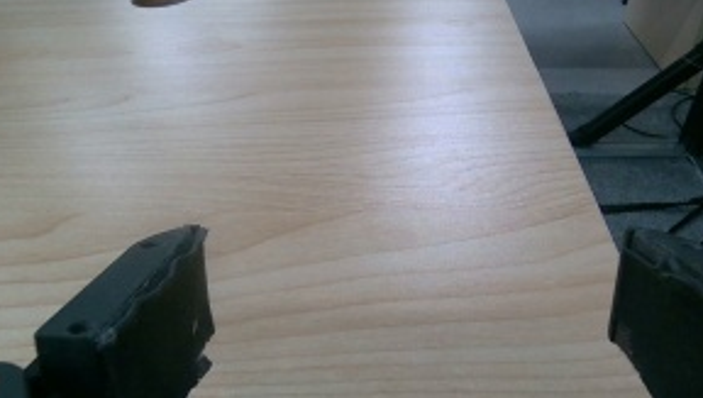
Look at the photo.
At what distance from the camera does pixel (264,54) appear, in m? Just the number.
0.32
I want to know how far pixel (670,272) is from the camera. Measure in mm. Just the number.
77
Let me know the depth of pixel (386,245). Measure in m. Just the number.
0.18
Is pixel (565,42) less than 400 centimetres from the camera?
Yes.
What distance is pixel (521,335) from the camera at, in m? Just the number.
0.15
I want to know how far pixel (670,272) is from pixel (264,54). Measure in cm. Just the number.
28
